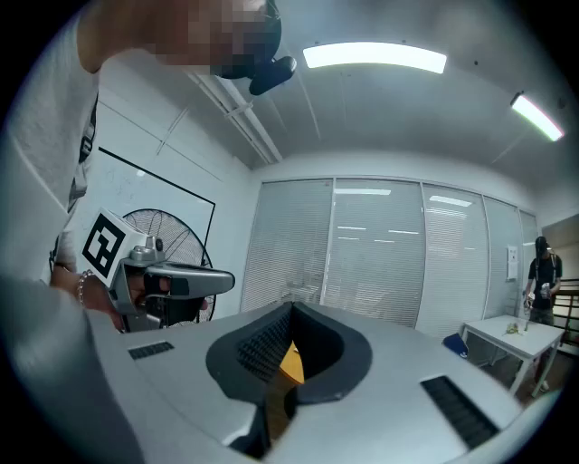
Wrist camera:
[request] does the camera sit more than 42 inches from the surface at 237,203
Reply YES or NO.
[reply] YES
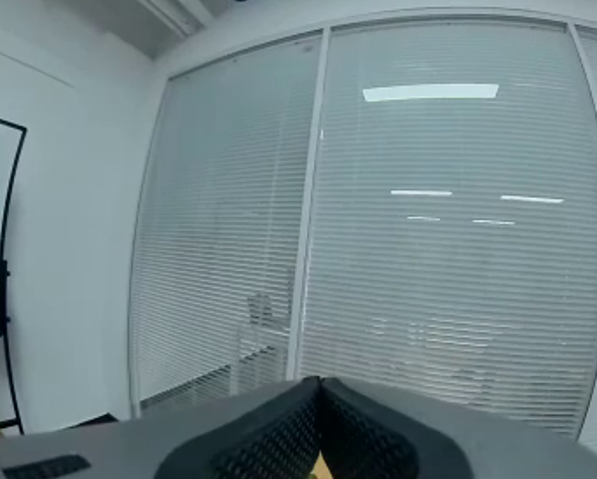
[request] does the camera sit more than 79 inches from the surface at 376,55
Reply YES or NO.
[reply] NO
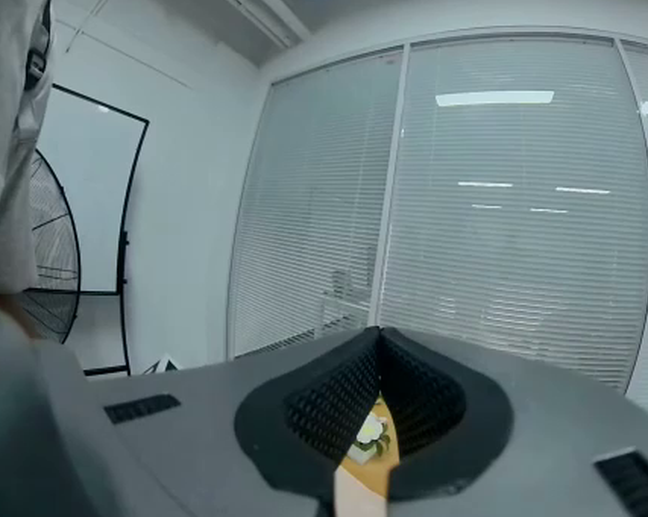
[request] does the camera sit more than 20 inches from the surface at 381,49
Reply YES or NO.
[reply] YES
